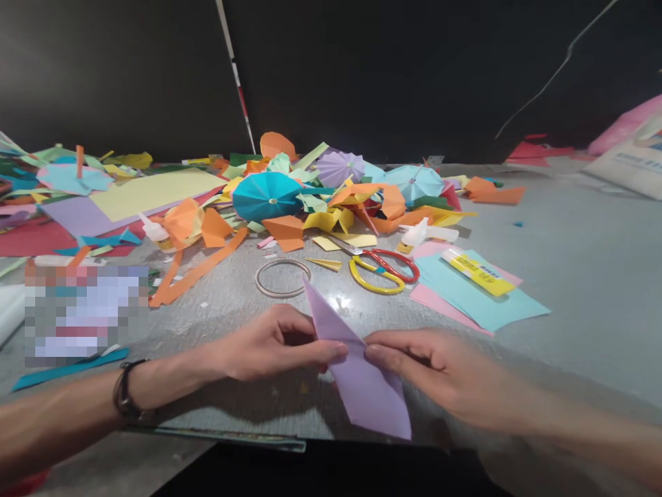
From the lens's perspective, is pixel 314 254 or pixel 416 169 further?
pixel 416 169

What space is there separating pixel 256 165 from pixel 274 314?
1.571 feet

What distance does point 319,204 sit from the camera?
1.420 ft

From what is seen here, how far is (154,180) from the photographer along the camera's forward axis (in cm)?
56.3

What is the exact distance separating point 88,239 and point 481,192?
0.835 metres

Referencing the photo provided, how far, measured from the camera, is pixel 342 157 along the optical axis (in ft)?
1.699

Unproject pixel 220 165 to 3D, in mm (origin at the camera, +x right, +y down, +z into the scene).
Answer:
(-339, -340, 642)

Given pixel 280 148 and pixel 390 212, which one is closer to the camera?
pixel 390 212

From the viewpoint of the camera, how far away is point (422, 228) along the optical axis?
0.353m

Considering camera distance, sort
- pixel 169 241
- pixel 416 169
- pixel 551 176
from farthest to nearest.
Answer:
1. pixel 551 176
2. pixel 416 169
3. pixel 169 241

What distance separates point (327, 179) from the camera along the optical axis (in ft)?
1.665

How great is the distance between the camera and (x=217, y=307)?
29.6 cm

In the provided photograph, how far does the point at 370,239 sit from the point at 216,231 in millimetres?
283

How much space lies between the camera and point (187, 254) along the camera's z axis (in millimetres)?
371

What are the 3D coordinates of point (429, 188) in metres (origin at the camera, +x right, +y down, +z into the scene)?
(0.214, -0.177, 0.521)

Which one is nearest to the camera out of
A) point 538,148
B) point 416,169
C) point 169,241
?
point 169,241

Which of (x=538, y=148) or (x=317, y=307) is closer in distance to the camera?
(x=317, y=307)

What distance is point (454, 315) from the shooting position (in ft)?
1.056

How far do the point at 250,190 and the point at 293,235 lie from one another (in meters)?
0.133

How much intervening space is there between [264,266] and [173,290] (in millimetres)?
142

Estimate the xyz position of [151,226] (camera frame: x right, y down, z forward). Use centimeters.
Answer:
(-28.5, -4.7, 32.1)

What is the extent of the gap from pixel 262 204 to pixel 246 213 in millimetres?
39

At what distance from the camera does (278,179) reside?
40.0 cm
